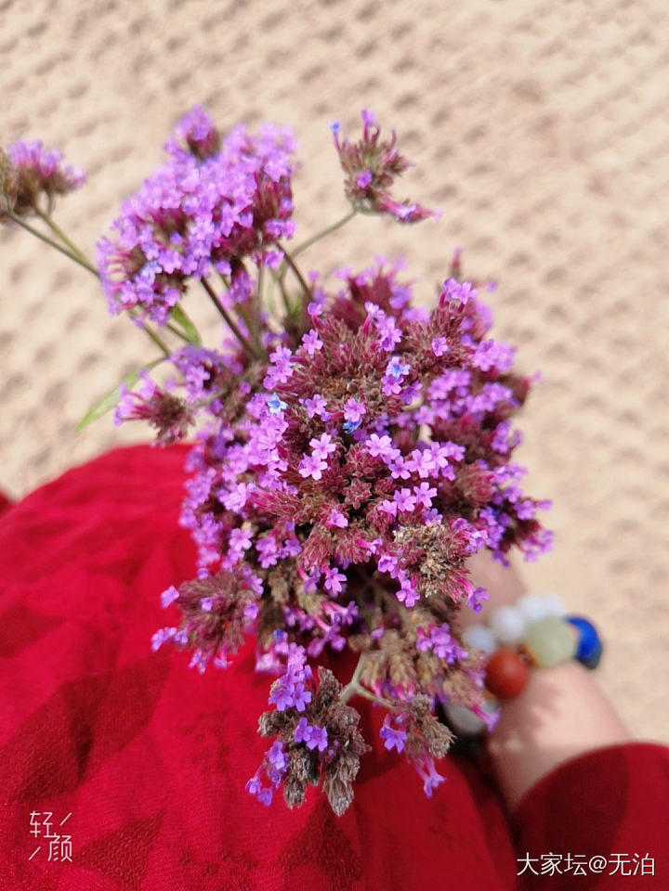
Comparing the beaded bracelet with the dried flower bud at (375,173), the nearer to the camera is the dried flower bud.
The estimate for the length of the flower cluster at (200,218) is 56 mm.
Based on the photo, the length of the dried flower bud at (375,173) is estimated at 28 mm.
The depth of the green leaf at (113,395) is 242 mm.
